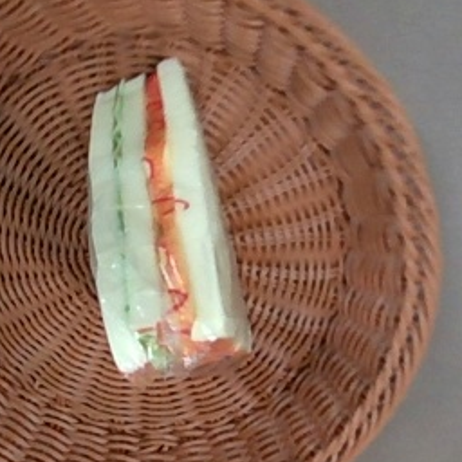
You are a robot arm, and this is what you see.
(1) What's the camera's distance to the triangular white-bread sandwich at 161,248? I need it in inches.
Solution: 10.9 in.
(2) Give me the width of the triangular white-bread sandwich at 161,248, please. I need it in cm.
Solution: 5.5 cm.
